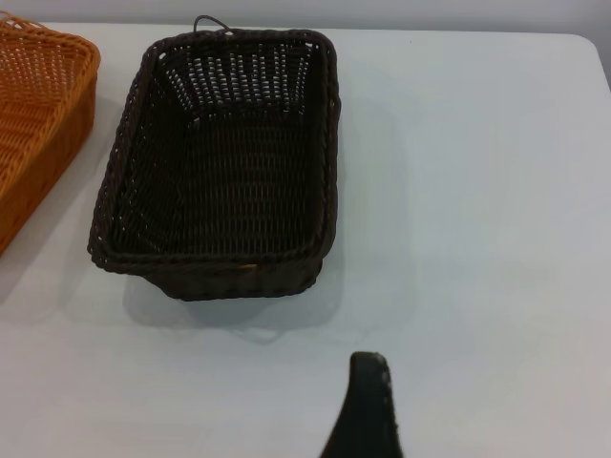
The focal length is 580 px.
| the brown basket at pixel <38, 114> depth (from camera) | 0.670m |
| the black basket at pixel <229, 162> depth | 0.612m |
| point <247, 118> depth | 0.646m |
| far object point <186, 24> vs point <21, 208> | Point <186, 24> |
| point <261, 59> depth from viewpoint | 0.611m |
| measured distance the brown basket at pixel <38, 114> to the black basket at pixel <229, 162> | 0.240m |
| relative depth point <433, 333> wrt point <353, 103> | -0.155m |
